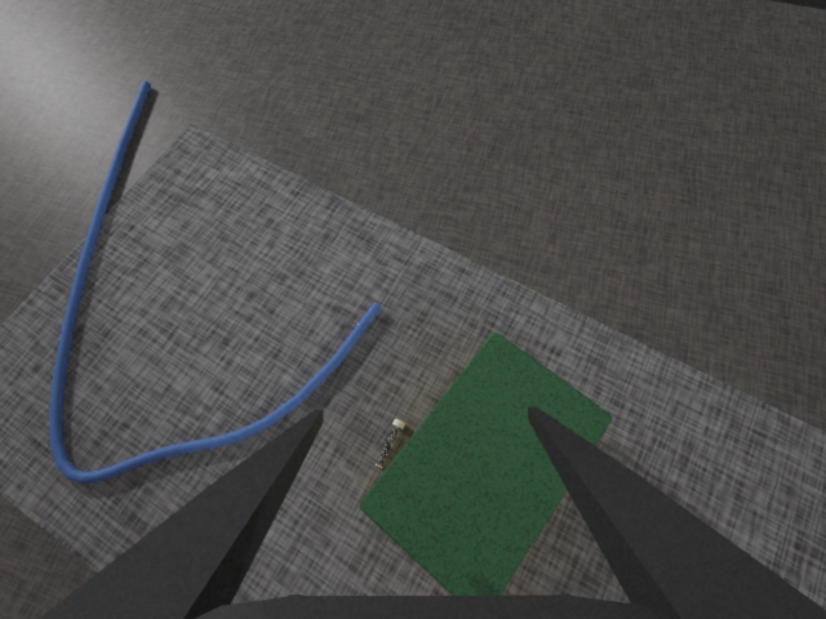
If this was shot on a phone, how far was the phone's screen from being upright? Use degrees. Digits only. 69
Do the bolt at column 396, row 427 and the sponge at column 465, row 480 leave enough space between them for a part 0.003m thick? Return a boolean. true
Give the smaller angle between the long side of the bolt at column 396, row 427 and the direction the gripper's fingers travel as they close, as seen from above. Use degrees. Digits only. 64
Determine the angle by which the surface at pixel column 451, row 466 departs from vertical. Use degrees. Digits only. 90
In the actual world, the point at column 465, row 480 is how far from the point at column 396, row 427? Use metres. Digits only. 0.053
